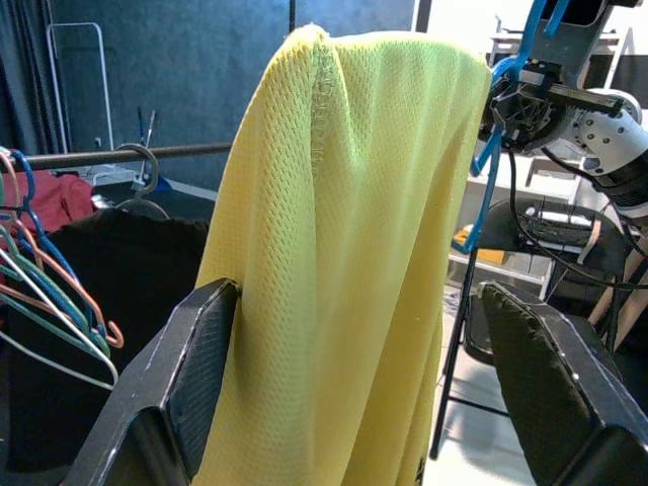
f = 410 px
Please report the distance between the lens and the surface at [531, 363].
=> ~3.3 inches
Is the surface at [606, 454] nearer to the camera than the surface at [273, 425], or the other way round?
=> the surface at [606, 454]
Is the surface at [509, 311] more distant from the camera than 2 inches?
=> yes
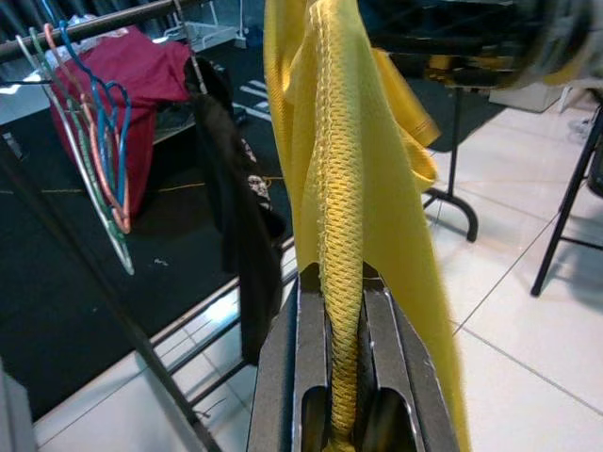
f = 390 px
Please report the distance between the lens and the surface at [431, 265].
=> ~4.8 inches
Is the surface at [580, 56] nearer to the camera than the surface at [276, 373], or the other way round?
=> the surface at [276, 373]
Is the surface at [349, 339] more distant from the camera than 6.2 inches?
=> no
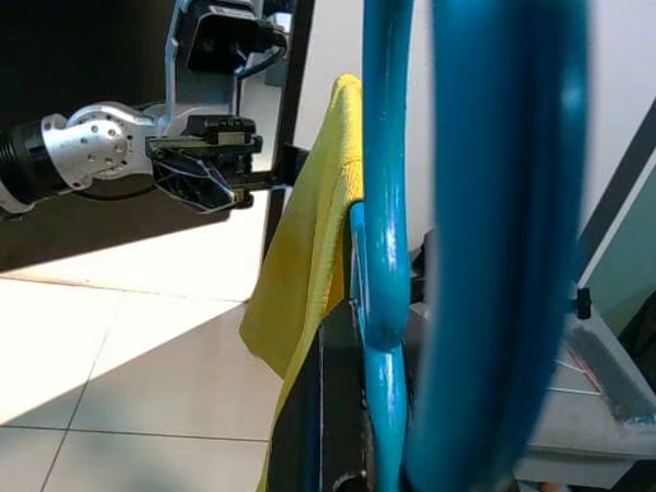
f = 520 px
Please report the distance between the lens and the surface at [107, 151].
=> ~14.1 inches
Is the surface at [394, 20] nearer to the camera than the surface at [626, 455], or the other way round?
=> the surface at [394, 20]
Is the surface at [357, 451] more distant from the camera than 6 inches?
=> no
